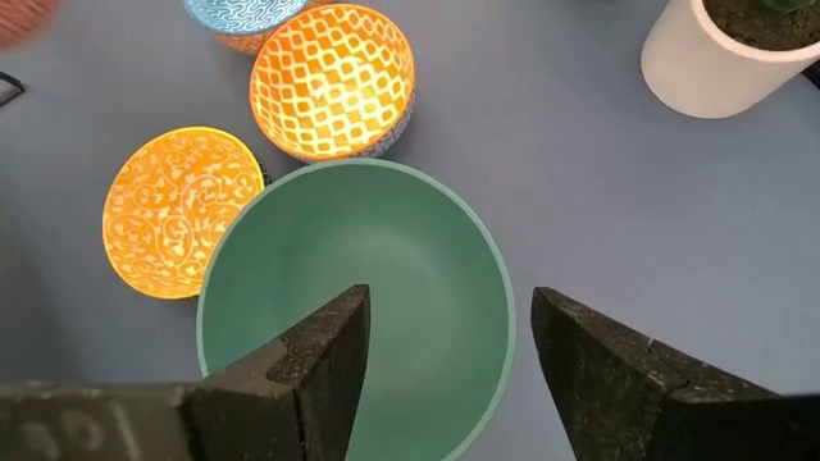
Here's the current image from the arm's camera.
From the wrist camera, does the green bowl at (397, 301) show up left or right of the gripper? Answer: Should be left.
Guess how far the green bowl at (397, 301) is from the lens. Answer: Around 245mm.
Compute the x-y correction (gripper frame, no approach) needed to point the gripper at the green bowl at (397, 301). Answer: It's 20mm to the left and 69mm down.
